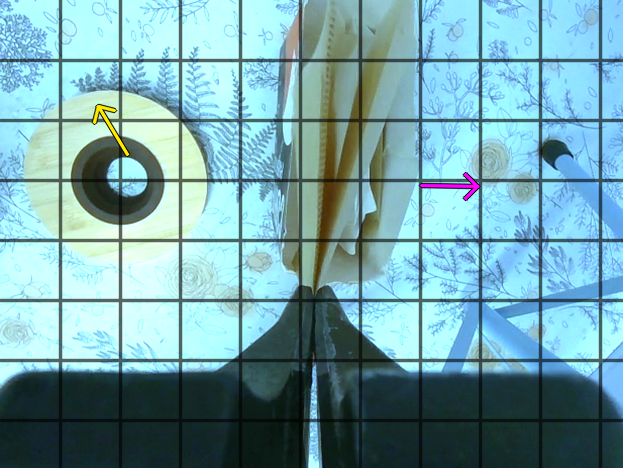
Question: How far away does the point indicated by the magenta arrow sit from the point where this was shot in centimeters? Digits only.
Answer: 37.1

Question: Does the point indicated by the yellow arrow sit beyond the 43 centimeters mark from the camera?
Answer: nope

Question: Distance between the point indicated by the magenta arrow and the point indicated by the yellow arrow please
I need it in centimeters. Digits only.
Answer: 29.7

